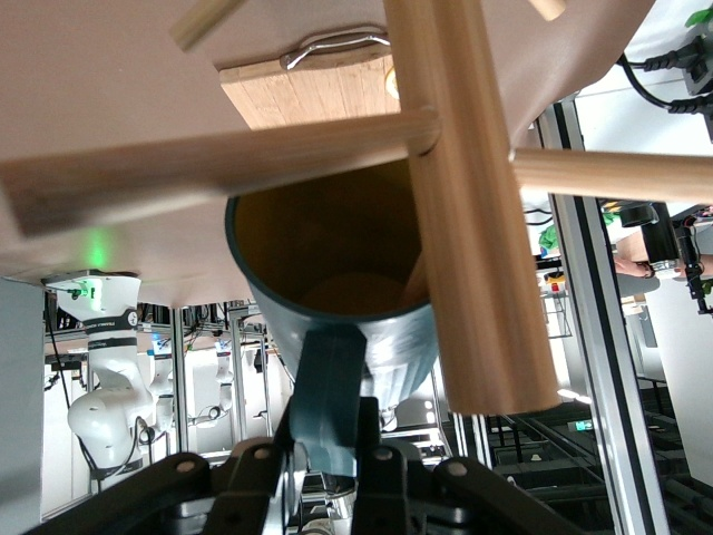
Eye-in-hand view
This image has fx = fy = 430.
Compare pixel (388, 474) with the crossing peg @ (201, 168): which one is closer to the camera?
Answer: The crossing peg @ (201, 168).
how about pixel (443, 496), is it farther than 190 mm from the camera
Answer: No.
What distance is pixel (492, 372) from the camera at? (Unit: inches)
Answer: 3.5 in.
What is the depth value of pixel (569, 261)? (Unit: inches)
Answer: 20.1 in.
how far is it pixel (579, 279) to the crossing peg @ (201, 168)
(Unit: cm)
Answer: 51.7 cm.
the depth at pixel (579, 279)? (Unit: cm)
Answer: 50.2 cm.
